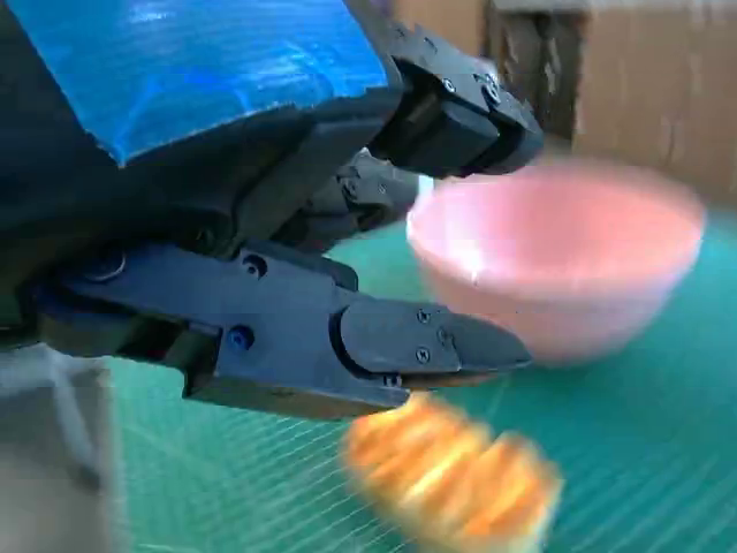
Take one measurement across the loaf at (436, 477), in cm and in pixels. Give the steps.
True span ≈ 11.5 cm
Edges: (344, 435), (547, 528)
Span in pixels = √((547 − 344)² + (528 − 435)²) = 223 px
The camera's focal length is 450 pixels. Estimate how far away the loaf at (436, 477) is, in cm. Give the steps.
Depth = focal length × true span ÷ span in pixels = 450 × 11.5 ÷ 223 = 23.2 cm
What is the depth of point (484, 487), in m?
0.214
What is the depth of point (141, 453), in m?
0.296
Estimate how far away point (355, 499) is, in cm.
25.2
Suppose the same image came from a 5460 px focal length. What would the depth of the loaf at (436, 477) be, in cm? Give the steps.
Depth = focal length × true span ÷ span in pixels = 5460 × 11.5 ÷ 223 = 281.6 cm
